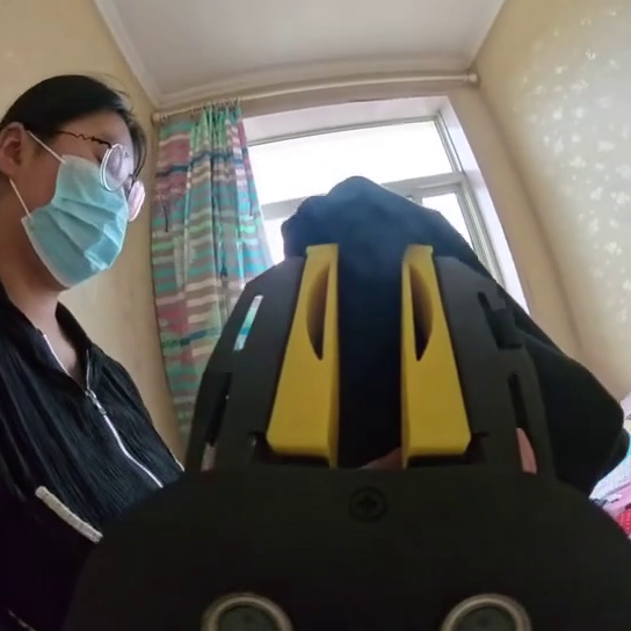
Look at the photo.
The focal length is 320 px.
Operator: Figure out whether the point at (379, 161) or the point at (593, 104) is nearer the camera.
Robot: the point at (593, 104)
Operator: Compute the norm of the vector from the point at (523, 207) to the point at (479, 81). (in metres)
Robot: around 1.10 metres
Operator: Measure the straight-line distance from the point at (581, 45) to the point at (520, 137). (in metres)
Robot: around 0.80 metres
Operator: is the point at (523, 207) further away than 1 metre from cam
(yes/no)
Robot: yes
